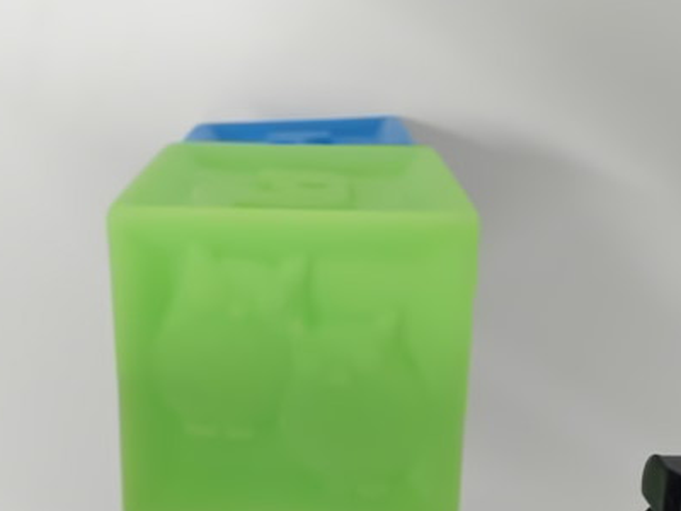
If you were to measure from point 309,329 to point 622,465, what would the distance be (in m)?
0.156

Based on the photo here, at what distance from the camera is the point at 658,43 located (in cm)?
22.1

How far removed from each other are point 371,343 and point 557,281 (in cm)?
11.9

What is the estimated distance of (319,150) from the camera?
172 millimetres

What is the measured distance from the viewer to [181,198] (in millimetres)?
133

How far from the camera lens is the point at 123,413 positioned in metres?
0.134

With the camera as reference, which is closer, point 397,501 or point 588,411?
point 397,501

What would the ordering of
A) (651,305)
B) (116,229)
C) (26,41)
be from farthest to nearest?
(651,305) → (26,41) → (116,229)

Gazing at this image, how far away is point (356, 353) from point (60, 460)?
0.149 meters

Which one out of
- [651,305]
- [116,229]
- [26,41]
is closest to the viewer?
[116,229]

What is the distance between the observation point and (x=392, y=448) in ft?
0.450

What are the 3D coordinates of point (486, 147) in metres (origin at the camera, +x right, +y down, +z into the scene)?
(0.038, -0.028, 0.228)

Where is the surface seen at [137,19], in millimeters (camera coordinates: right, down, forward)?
(-51, -60, 217)

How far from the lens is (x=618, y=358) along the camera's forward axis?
244 millimetres

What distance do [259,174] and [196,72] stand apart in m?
0.081

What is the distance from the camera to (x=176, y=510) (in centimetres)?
13.8

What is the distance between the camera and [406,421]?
5.36 inches

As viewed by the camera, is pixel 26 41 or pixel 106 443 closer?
pixel 26 41

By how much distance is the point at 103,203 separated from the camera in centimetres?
22.9

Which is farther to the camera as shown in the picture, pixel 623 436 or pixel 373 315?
pixel 623 436

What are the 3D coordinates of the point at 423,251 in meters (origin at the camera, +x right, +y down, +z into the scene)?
(0.012, -0.001, 0.129)

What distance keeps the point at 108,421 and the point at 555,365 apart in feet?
0.419

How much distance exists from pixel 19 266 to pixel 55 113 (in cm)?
4.4
